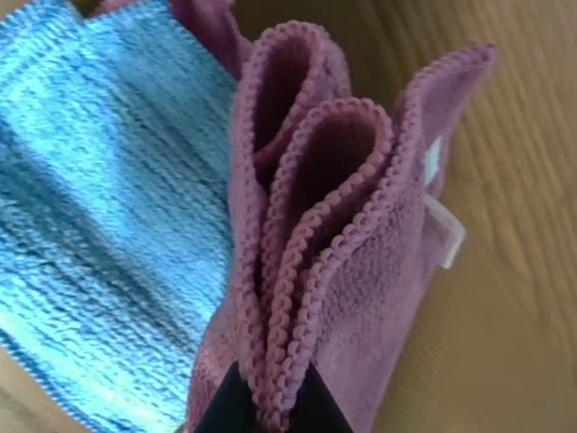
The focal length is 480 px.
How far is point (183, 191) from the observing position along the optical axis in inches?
6.37

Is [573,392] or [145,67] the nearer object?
[145,67]

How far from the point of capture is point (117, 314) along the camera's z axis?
154 mm

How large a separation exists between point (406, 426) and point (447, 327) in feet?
0.250

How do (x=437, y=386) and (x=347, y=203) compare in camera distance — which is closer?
(x=347, y=203)

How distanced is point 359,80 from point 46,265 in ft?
0.583

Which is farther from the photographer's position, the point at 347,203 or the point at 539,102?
the point at 539,102

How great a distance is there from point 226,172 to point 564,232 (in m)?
0.293

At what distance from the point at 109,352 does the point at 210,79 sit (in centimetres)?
9.6

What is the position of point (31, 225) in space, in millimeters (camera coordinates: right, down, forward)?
(-75, 3, 135)

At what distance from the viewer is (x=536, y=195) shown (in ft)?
1.094

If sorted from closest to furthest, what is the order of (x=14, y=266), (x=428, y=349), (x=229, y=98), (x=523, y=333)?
(x=14, y=266) → (x=229, y=98) → (x=428, y=349) → (x=523, y=333)

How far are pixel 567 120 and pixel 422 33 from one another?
13.7 centimetres

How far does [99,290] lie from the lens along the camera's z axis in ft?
0.489

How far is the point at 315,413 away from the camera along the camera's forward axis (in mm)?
69

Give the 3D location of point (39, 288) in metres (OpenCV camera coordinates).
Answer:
(-0.072, 0.021, 0.134)

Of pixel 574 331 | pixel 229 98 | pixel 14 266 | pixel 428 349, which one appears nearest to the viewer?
pixel 14 266

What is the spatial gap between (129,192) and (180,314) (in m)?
0.050

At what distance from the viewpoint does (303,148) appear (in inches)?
3.95

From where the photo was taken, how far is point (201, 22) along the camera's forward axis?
16.6cm

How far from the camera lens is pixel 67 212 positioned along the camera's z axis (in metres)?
0.146

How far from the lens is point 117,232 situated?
15.8 centimetres

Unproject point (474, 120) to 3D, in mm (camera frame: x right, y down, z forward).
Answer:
(111, -57, 291)
